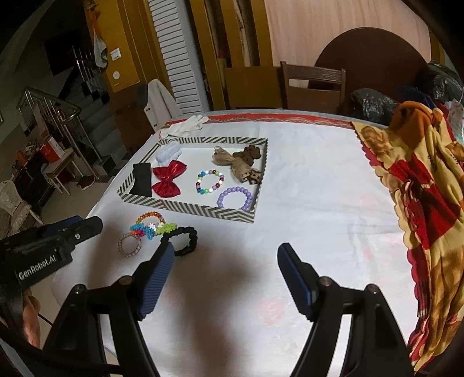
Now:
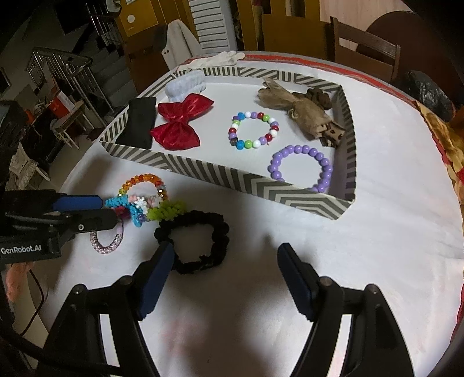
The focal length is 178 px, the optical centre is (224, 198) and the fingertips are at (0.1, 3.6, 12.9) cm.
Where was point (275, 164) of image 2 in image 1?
[220, 199]
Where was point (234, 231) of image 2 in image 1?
[200, 234]
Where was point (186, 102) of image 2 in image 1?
[170, 167]
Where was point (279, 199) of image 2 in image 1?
[221, 216]
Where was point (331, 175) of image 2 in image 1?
[252, 200]
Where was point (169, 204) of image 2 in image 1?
[167, 225]
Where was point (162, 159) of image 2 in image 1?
[161, 203]
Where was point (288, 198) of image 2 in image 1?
[224, 214]
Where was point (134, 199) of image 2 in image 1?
[148, 224]
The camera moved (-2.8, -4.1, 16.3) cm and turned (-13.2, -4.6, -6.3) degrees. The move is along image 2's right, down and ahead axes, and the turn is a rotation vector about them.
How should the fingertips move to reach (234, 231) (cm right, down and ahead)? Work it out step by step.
Same point in image 1: (200, 234)
Lens distortion: small
Without the rotation = (200, 234) rotated by (13.2, 4.6, 6.3) degrees = (213, 190)
Shift in y = 190 − 231 = -41 px
Pixels from centre = 190 − 198 = -8 px
Depth = (focal length × move down − pixels from centre × move ahead) ÷ shift = (178 × (-4.1) − (-8) × 16.3) ÷ (-41) = (-729.8 − (-130.4)) ÷ (-41) = -599.4 ÷ (-41) = 14.6 cm
Right of the camera = (x − centre x) × depth ÷ focal length = (234 − 224) × 14.6 ÷ 178 = 0.8 cm
Down from the camera = (y − centre y) × depth ÷ focal length = (231 − 198) × 14.6 ÷ 178 = 2.7 cm
Offset = (right, down, depth) − fingertips = (0.8, 2.7, 14.6) − (0.1, 3.6, 12.9) = (0.7, -0.9, 1.7) cm
Between the fingers? no
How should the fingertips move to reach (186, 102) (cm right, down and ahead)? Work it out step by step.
Same point in image 1: (170, 167)
Lens distortion: too large to triangulate
Depth by eye ≈ 23.4 cm
Right of the camera ≈ -5.7 cm
Down from the camera ≈ -14.3 cm
Offset = (right, down, depth) − fingertips = (-5.7, -14.3, 23.4) − (0.1, 3.6, 12.9) = (-5.8, -17.9, 10.5) cm
Between the fingers? no
